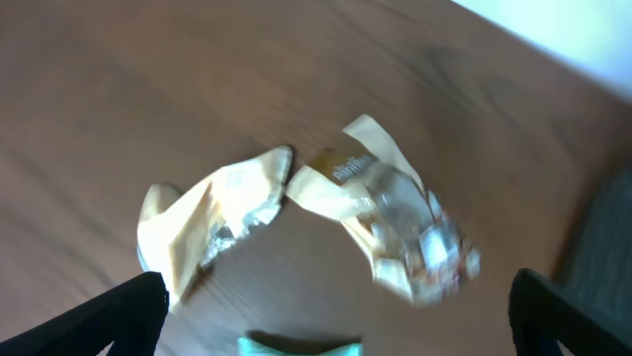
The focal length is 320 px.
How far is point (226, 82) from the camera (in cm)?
44.2
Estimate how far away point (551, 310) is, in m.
0.075
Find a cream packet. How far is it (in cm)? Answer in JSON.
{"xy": [358, 186], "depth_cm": 35.8}
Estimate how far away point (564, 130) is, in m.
0.430
